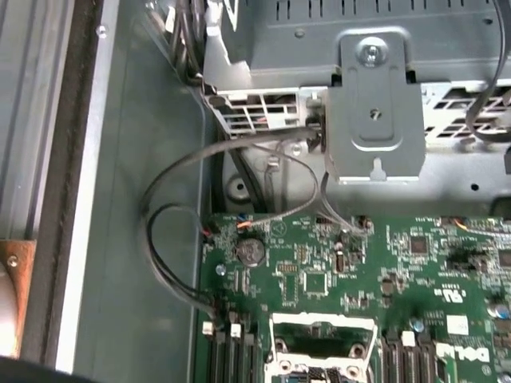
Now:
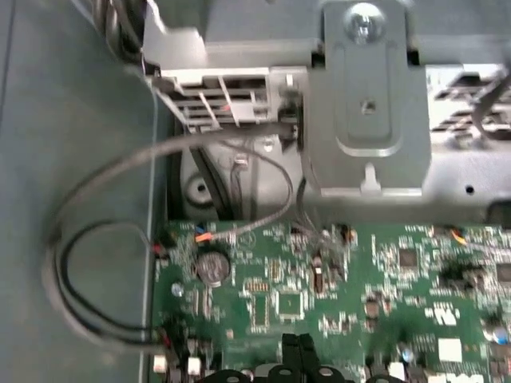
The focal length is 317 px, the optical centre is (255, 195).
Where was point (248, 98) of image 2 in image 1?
[281, 110]
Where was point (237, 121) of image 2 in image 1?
[271, 129]
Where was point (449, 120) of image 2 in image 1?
[451, 127]
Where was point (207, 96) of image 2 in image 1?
[249, 110]
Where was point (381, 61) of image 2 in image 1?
[385, 79]
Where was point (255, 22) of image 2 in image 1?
[288, 53]
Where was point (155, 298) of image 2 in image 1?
[202, 277]
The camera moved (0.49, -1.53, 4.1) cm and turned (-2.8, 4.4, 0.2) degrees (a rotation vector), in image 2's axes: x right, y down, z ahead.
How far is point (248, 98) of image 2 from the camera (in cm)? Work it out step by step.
In image 1: (281, 110)
Lens distortion: small
Without the rotation = (281, 110) rotated by (2.8, -4.4, -0.2) degrees = (256, 93)
Parallax in x = 256 - 248 = 8 px, too small to triangulate
Depth ≈ 16.6 cm
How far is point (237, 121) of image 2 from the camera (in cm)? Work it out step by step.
In image 1: (271, 129)
Lens distortion: small
Without the rotation = (271, 129) rotated by (2.8, -4.4, -0.2) degrees = (246, 113)
Parallax in x = 246 - 237 = 9 px, too small to triangulate
Depth ≈ 20.1 cm
